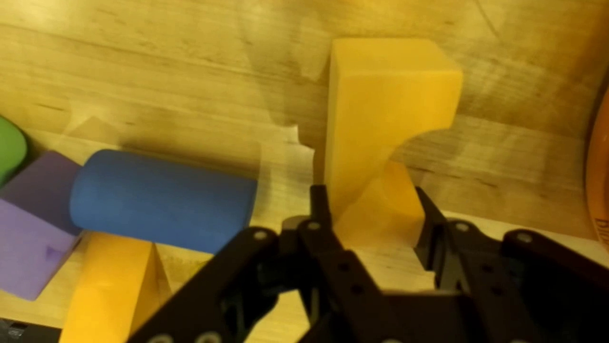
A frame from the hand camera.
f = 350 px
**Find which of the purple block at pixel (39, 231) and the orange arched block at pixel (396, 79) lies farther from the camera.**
purple block

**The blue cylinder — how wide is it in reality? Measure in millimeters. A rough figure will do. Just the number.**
36

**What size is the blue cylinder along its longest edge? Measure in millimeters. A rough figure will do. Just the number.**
74

